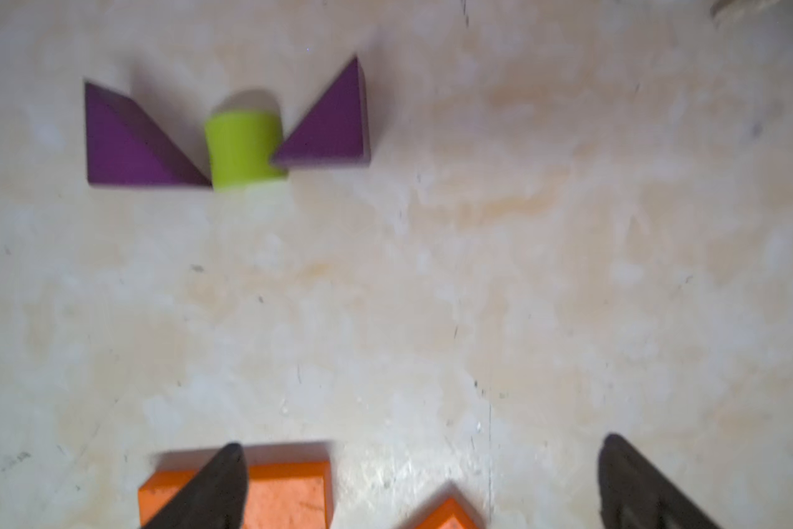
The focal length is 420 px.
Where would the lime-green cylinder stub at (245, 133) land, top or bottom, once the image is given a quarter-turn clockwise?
Top

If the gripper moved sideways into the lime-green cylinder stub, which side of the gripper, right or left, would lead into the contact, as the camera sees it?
Left

